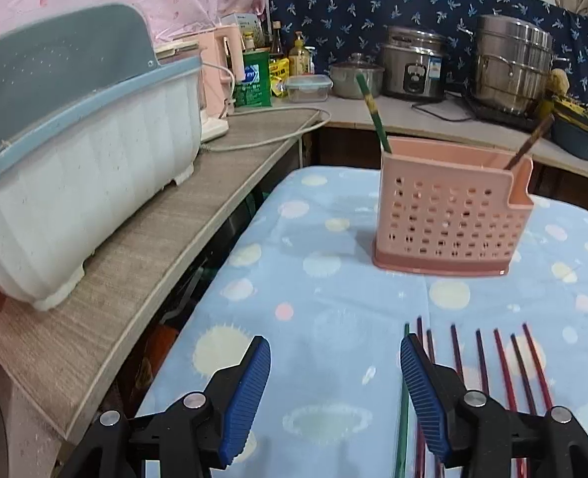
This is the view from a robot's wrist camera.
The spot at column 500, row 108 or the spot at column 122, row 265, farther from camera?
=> The spot at column 500, row 108, I'd say.
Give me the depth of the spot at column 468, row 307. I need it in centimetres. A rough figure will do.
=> 29 centimeters from the camera.
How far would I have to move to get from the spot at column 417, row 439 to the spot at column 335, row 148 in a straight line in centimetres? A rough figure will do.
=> ~82 centimeters
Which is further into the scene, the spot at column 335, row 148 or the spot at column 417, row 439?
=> The spot at column 335, row 148, by depth.
